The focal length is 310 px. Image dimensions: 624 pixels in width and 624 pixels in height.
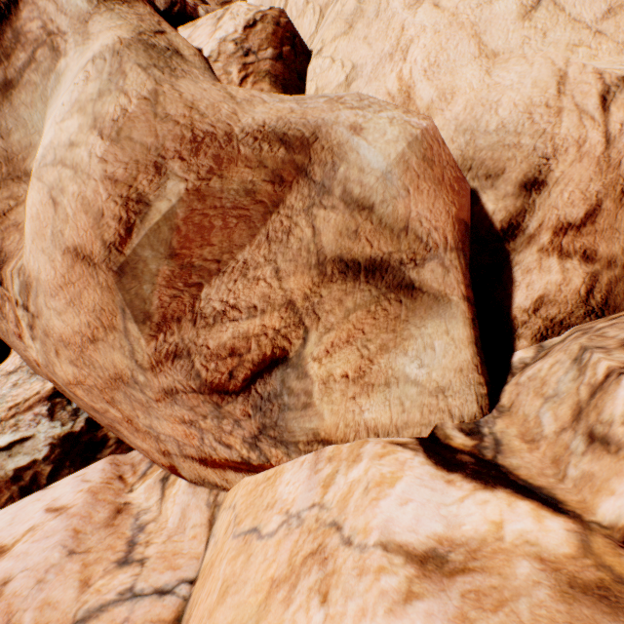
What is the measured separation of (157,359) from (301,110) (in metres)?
4.16

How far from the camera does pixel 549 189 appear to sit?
17.1ft

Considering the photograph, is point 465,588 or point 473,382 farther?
point 473,382

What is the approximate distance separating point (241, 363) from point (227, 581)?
2.42m

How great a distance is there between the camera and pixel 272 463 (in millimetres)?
4711

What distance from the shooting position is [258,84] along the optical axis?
7465 mm

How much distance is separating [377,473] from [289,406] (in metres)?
1.55

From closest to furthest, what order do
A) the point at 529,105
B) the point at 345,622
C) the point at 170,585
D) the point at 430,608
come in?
the point at 430,608, the point at 345,622, the point at 170,585, the point at 529,105

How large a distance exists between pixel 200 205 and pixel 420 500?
4431 mm

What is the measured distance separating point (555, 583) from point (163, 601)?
4540mm

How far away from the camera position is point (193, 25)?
855 cm

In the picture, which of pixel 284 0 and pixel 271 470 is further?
pixel 284 0

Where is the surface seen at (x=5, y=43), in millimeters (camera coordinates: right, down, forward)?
(-5505, -4823, 5602)

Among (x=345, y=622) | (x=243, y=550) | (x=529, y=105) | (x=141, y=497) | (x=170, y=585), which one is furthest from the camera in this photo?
(x=141, y=497)

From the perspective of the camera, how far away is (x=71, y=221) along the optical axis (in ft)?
14.1

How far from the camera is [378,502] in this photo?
2.90m

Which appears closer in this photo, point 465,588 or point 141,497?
point 465,588

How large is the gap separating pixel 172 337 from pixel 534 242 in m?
5.99

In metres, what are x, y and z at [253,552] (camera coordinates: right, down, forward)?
(-0.65, 2.65, 3.44)

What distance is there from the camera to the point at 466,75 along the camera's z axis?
236 inches

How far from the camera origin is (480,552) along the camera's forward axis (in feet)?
7.26

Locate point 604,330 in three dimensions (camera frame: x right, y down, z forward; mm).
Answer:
(3877, 239, 4129)

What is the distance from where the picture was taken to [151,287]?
4309 millimetres
